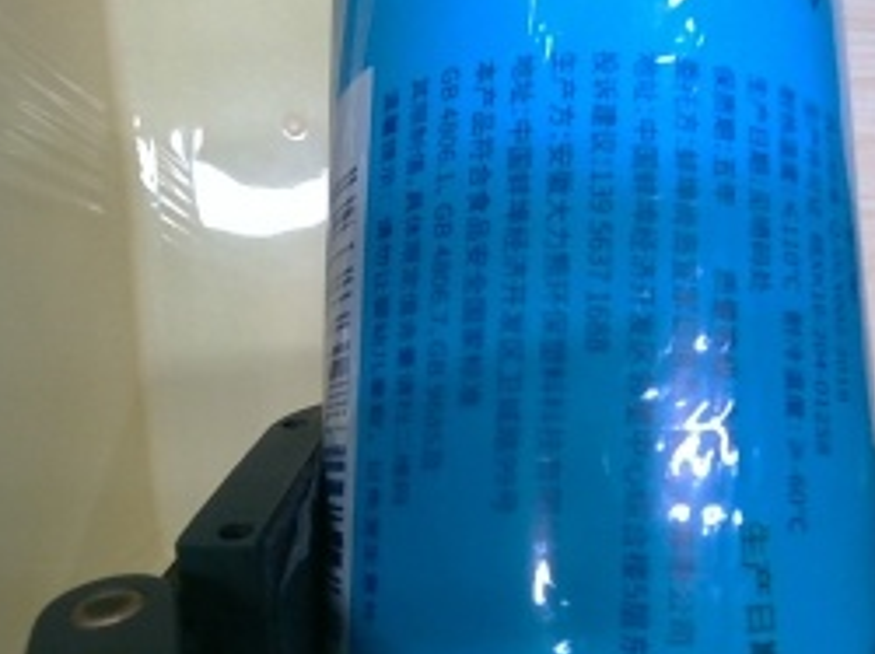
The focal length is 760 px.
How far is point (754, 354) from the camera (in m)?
0.067
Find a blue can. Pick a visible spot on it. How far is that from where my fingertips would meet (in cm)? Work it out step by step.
Where the fingertips would meet: at (569, 456), depth ≈ 11.4 cm
Blue can: at (603, 337), depth ≈ 6.4 cm
Ahead = object depth - fingertip depth = 6.4 - 11.4 = -5.0 cm
Right of the fingertips ≈ -0.1 cm
Down from the fingertips ≈ -1.3 cm
Distance = sqrt(ahead^2 + right^2 + down^2) = sqrt((-5.0)^2 + (-0.1)^2 + (-1.3)^2) = 5.2 cm
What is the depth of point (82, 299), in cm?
26.6
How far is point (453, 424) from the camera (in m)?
0.066
